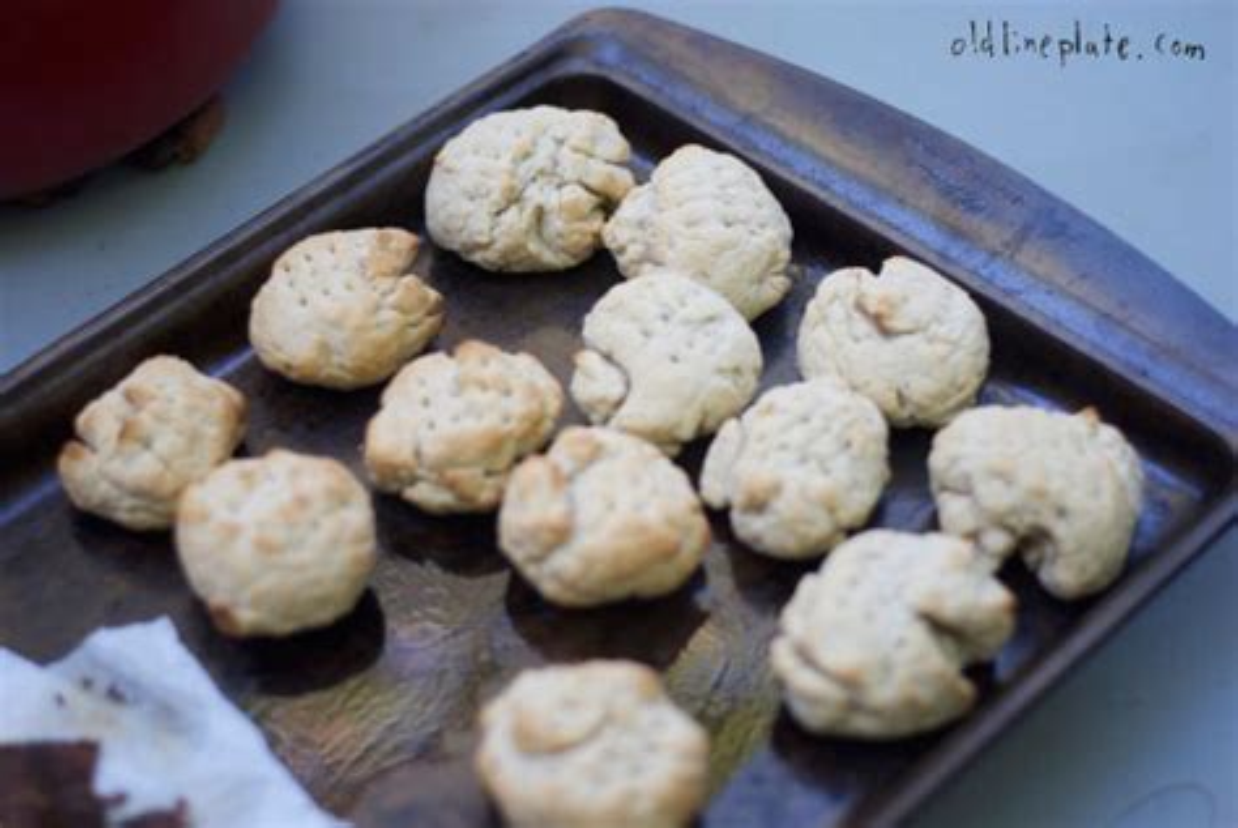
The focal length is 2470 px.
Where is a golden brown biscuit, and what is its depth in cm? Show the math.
Pixel: (150, 442)
Endpoints: (74, 502), (225, 382)
Apparent span = sqrt((225 - 74)^2 + (502 - 382)^2) = 193 px
Physical span ≈ 4.6 cm
Depth = focal length * physical span / apparent span = 2470 * 4.6 / 193 = 58.9 cm
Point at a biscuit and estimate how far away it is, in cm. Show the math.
Pixel: (889, 636)
Endpoints: (784, 698), (991, 573)
Apparent span = sqrt((991 - 784)^2 + (698 - 573)^2) = 242 px
Physical span ≈ 5.2 cm
Depth = focal length * physical span / apparent span = 2470 * 5.2 / 242 = 53.1 cm
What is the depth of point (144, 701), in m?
0.560
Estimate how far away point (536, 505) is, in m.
0.556
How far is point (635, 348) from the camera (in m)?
0.598
